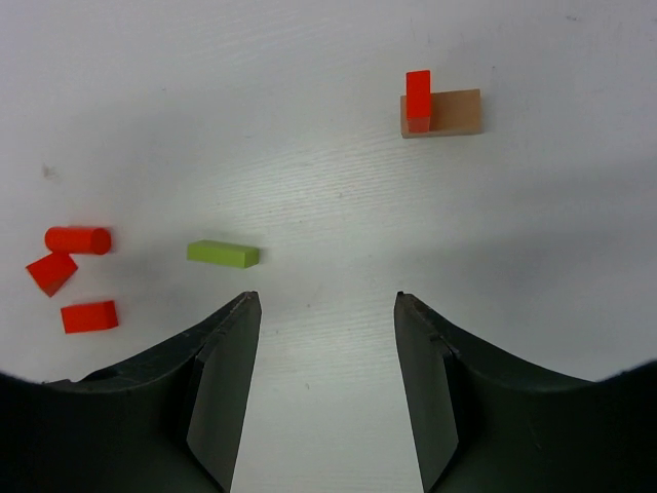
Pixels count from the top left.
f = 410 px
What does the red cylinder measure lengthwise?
55mm end to end.
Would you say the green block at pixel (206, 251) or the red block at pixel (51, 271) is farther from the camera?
It would be the red block.
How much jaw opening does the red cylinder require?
About 22mm, judging by the image.
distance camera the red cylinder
345mm from the camera.
